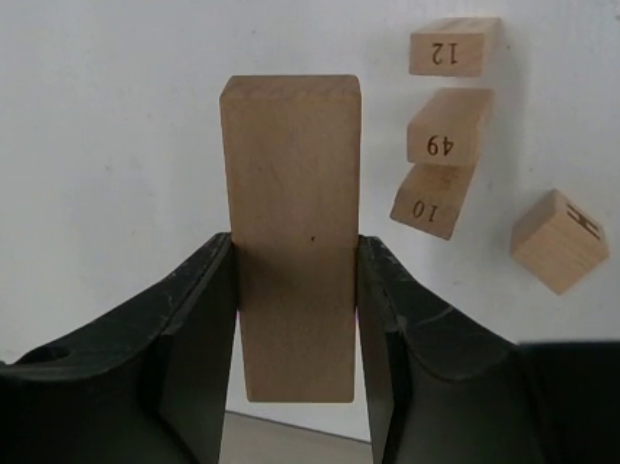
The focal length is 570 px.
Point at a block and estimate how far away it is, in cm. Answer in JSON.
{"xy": [292, 128], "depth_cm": 12.2}
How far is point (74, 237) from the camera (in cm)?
39.3
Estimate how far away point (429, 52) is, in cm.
19.4
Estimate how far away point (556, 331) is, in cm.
29.0
